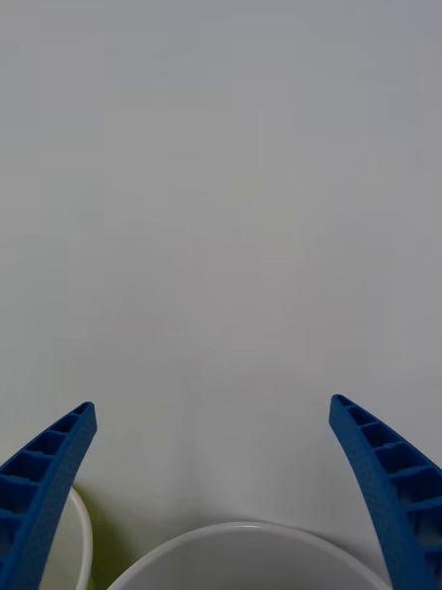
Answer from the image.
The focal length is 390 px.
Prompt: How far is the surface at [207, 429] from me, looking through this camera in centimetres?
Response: about 24.6cm

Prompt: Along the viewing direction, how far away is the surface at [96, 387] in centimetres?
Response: about 26.2cm

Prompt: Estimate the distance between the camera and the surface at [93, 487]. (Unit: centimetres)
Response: about 30.4cm

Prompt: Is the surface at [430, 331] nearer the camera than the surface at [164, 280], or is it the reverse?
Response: the surface at [430, 331]

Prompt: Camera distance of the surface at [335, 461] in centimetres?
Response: about 22.6cm

